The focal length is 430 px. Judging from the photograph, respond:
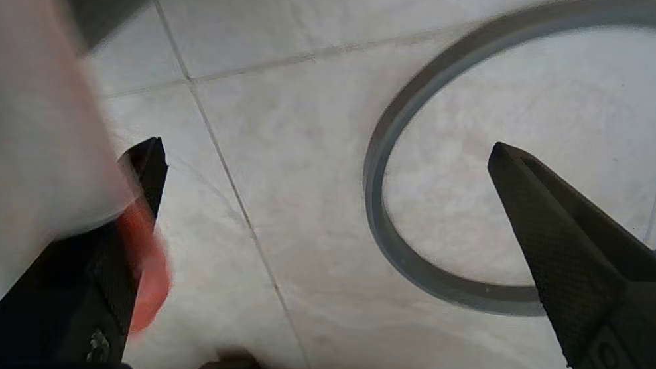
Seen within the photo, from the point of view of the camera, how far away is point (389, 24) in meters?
0.257

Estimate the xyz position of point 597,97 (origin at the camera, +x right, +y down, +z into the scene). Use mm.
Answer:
(166, -54, 276)

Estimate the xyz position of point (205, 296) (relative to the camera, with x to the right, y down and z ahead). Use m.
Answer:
(-0.126, 0.115, 0.430)

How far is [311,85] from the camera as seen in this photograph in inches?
11.20

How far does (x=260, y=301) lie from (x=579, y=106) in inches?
12.52

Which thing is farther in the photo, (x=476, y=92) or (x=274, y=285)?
(x=274, y=285)

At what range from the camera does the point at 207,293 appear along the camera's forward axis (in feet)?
1.401

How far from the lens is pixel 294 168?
12.82 inches

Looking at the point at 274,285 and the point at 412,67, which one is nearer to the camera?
the point at 412,67

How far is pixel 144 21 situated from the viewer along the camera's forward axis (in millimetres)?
265

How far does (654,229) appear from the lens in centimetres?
33.6

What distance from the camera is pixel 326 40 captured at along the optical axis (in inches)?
10.44

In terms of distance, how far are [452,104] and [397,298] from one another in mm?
200

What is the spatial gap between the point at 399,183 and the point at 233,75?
0.473 ft

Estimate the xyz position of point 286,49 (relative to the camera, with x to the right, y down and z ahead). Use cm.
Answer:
(-2.7, -8.7, 27.0)

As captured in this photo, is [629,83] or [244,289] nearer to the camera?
[629,83]

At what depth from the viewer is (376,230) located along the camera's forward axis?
337 mm

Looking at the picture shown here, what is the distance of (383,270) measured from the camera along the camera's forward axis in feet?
1.267

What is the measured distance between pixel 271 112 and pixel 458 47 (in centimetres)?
12.8

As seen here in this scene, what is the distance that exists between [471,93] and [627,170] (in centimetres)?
12.6

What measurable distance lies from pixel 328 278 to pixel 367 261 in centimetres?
4.3
